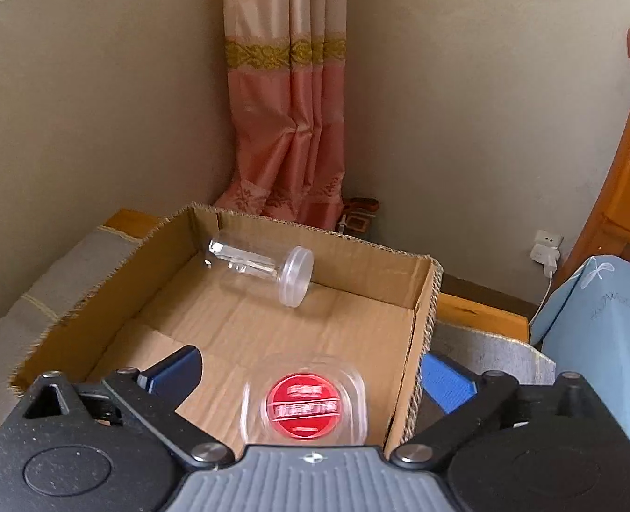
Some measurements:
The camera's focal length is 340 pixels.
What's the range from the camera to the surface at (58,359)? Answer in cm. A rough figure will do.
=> 20 centimeters
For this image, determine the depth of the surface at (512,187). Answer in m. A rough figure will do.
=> 0.84 meters
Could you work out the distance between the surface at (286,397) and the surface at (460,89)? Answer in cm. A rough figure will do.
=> 84 centimeters
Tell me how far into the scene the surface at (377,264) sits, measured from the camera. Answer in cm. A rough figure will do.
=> 31 centimeters
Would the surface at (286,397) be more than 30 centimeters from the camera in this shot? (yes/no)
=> no
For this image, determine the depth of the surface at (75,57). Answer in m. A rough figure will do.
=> 0.34 meters
